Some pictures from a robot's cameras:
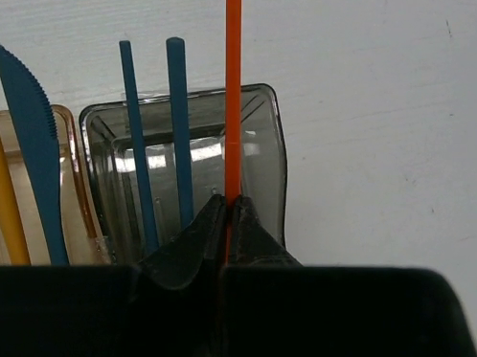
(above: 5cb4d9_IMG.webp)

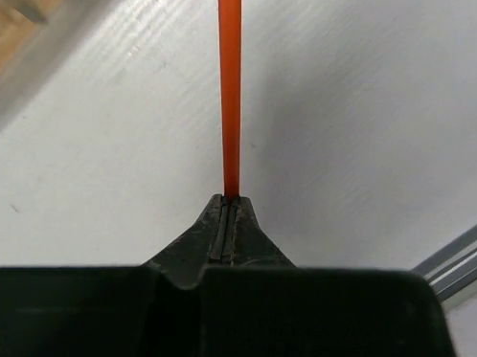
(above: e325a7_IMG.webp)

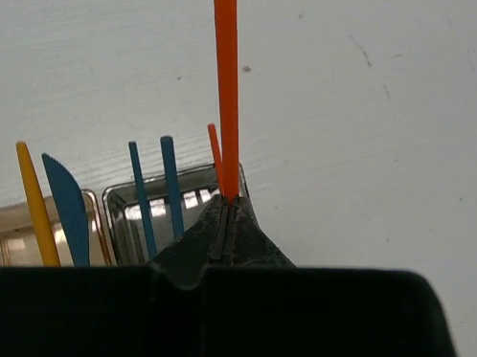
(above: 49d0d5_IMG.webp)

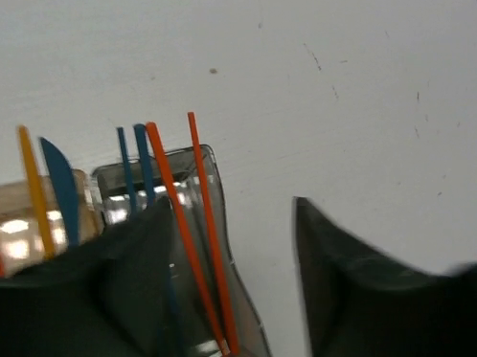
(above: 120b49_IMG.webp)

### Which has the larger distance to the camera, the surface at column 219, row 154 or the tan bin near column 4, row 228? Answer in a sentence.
The surface at column 219, row 154 is the farther one.

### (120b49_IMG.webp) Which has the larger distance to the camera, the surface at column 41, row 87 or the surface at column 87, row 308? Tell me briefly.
the surface at column 41, row 87

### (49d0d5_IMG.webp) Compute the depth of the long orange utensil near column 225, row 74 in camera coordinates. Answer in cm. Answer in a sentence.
It's 12.5 cm away.

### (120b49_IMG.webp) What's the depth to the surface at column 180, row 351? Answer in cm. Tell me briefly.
28.4 cm from the camera.

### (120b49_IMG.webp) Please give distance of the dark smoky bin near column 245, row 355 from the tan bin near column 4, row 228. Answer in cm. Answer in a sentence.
The distance is about 19.4 cm.

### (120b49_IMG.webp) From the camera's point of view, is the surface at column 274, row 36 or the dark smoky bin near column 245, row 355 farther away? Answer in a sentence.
I think the surface at column 274, row 36.

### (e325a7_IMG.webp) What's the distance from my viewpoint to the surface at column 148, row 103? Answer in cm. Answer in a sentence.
The camera is 19.6 cm from the surface at column 148, row 103.

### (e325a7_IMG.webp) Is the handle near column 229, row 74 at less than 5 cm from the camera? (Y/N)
N.

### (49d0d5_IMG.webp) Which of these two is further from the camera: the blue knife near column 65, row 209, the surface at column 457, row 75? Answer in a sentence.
The farther one is the surface at column 457, row 75.

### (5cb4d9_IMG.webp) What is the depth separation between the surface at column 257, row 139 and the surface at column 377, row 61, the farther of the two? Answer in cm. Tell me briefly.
Around 6.3 cm, I think.

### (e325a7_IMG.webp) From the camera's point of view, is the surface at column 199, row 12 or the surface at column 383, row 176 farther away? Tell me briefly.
The surface at column 383, row 176.

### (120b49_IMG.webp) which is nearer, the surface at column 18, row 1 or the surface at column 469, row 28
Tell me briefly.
Should be the surface at column 18, row 1.

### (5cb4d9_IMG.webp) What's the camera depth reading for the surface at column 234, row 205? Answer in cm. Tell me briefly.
Approximately 13.2 cm.

